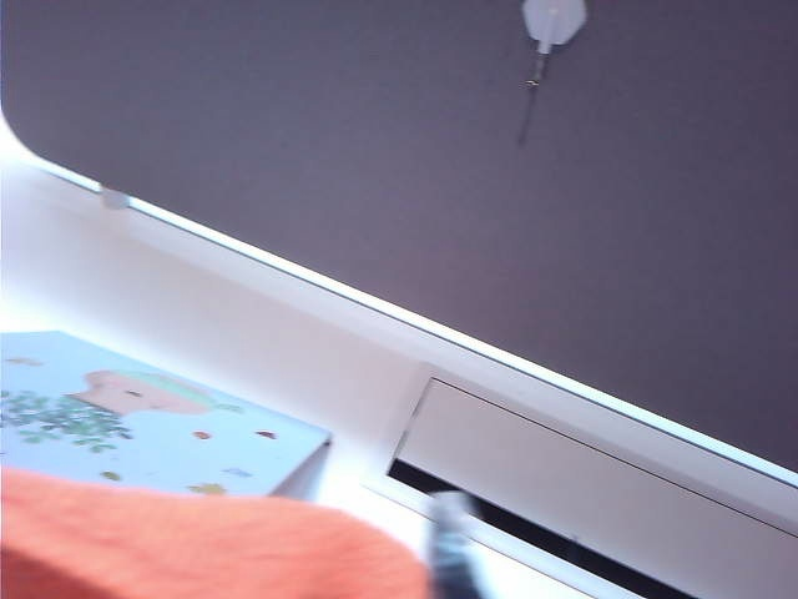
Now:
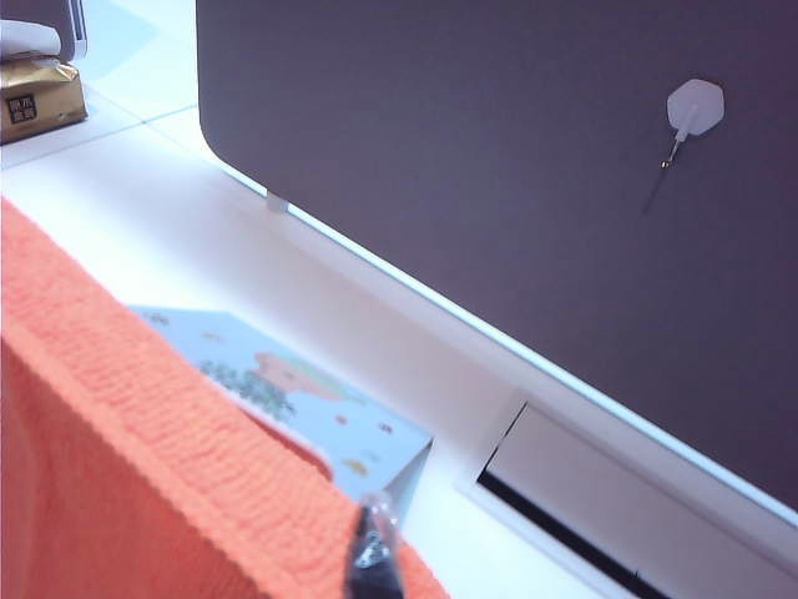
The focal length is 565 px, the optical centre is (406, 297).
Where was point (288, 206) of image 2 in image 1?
[129, 200]
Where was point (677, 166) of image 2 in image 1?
[547, 81]
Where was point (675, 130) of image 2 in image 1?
[536, 42]
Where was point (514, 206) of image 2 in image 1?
[382, 158]
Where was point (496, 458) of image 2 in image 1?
[407, 444]
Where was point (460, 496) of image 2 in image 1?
[372, 494]
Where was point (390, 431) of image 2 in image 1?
[273, 436]
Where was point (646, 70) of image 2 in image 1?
out of view
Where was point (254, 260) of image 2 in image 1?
[91, 266]
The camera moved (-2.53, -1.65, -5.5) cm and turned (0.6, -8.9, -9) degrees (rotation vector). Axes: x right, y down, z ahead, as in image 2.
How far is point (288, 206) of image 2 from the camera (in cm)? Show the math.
In image 1: (129, 200)
Lens distortion: small
With the camera's turn undone = (129, 200) rotated by (-0.6, 8.9, 9) degrees = (248, 179)
Parallax in x = 248 - 288 = -40 px
Pixels from centre = 248 - 406 = -158 px
Depth = (focal length * move right - pixels from centre * move ahead) / parallax = (565 * (-2.53) - (-158) * (-5.5)) / (-40) = (-1429.45 - 869) / (-40) = -2298.45 / (-40) = 57.5 cm
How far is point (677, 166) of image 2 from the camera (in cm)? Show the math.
In image 1: (547, 81)
Lens distortion: small
With the camera's turn undone = (547, 81) rotated by (-0.6, 8.9, 9) degrees = (678, 109)
Parallax in y = 109 - 166 = -57 px
Pixels from centre = 109 - 297 = -188 px
Depth = (focal length * move down - pixels from centre * move ahead) / parallax = (565 * (-1.65) - (-188) * (-5.5)) / (-57) = (-932.25 - 1034) / (-57) = -1966.25 / (-57) = 34.5 cm
